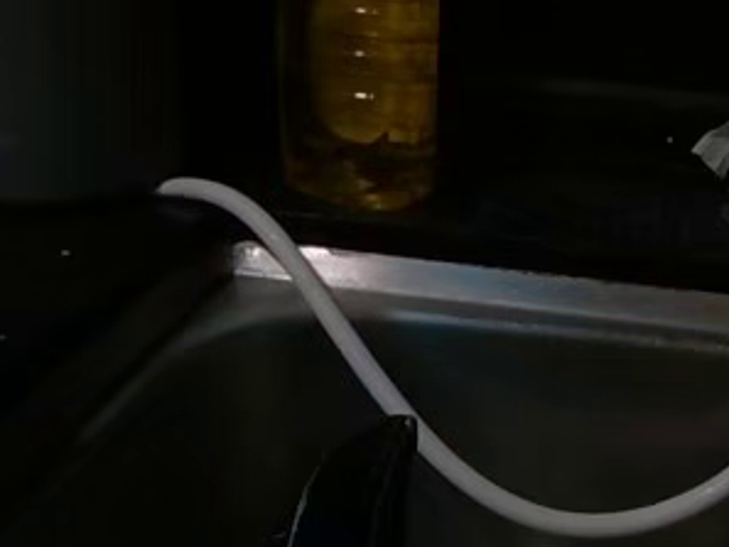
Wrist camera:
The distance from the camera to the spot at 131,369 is 41 cm.
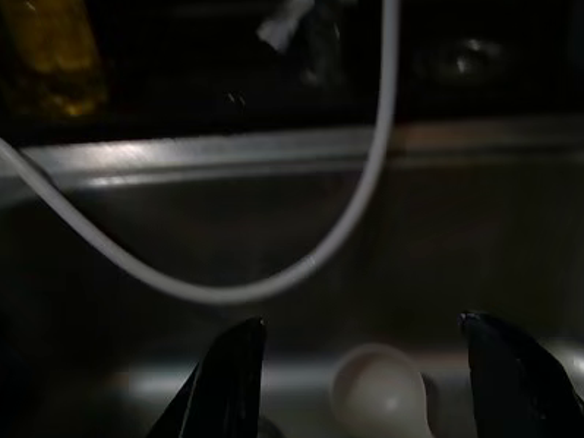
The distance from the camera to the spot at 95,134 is 42 cm.
